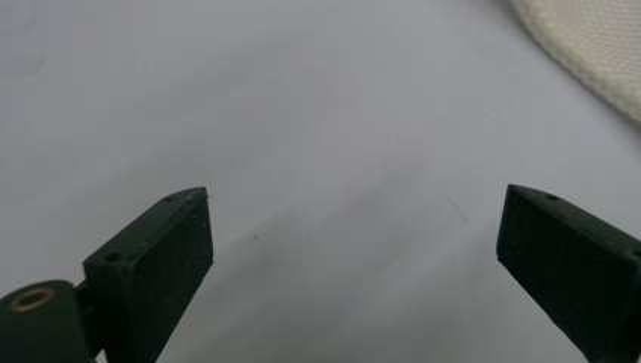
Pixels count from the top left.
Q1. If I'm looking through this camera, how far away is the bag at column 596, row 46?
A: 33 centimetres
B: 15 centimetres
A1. B

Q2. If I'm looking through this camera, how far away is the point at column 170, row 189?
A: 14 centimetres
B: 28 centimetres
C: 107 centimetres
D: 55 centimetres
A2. A

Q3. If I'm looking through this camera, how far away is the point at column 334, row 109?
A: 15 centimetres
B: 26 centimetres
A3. A

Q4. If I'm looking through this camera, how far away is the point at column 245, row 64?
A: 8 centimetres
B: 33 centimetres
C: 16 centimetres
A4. C

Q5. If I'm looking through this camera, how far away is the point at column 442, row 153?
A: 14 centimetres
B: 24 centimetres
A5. A

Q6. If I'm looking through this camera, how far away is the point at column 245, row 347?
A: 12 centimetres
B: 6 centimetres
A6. A

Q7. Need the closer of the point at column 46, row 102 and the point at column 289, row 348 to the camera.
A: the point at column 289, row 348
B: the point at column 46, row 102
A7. A

